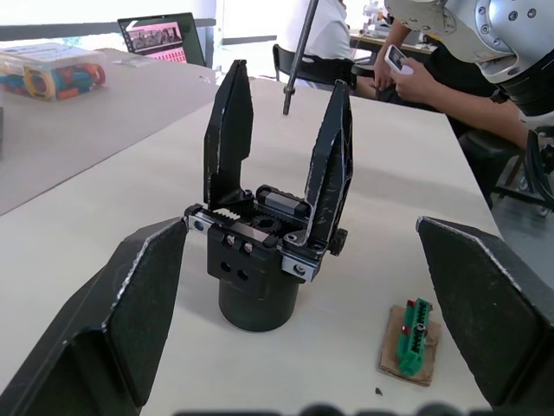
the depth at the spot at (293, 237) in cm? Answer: Close to 16.8 cm.
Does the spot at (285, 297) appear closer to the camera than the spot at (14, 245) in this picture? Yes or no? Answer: yes
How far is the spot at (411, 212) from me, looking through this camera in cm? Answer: About 33.2 cm from the camera.
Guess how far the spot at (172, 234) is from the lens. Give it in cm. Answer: 8.7 cm or so.
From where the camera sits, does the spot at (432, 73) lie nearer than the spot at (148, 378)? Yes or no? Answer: no
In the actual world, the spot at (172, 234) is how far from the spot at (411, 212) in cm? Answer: About 29.2 cm.
